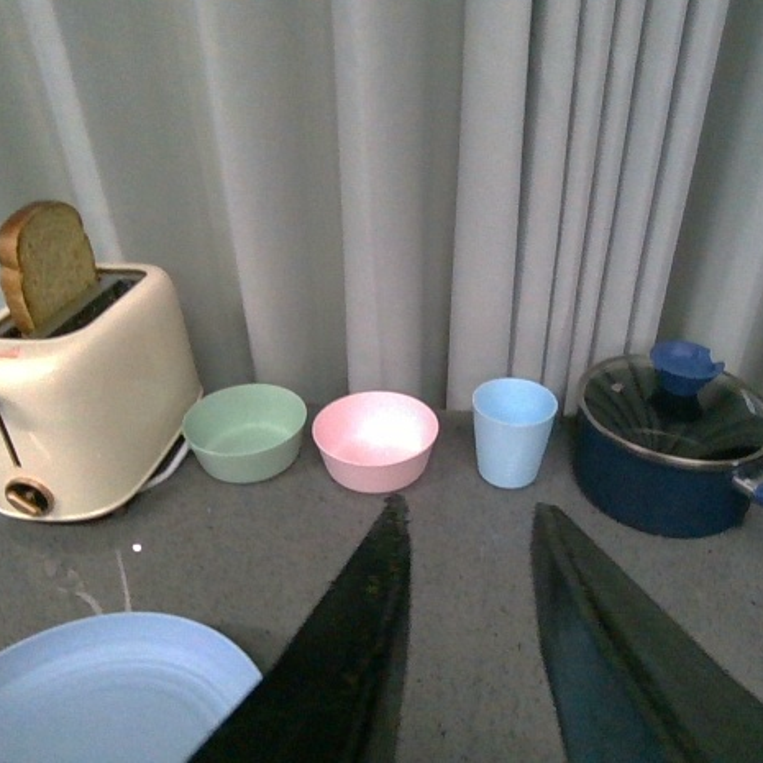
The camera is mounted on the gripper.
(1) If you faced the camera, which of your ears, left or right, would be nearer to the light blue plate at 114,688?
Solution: Right.
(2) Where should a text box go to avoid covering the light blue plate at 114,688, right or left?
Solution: Right.
